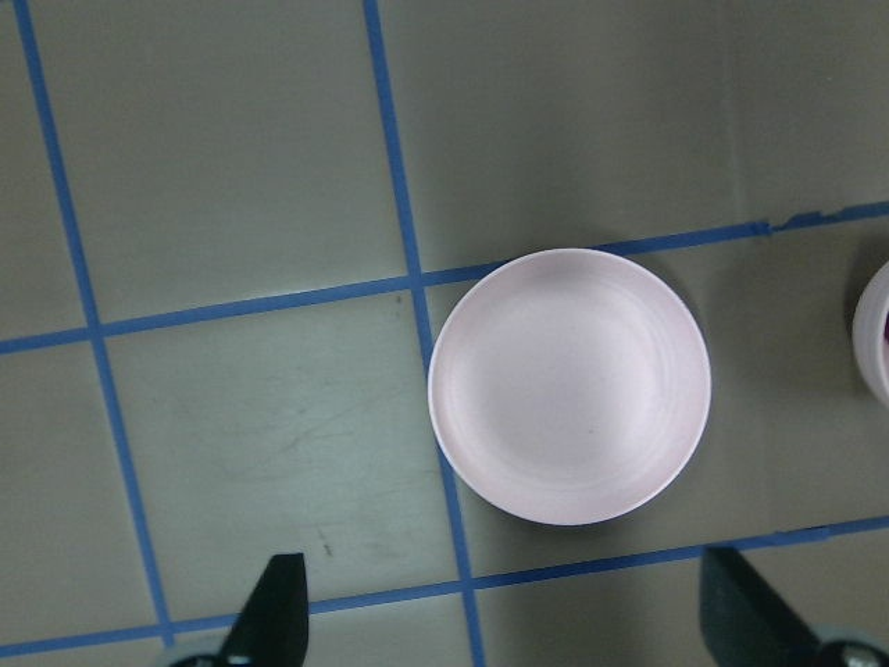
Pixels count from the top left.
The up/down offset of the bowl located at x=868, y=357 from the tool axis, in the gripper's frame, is 9 millimetres up.
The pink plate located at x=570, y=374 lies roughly 330 millimetres from the fingertips.
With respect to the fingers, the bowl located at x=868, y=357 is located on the right.
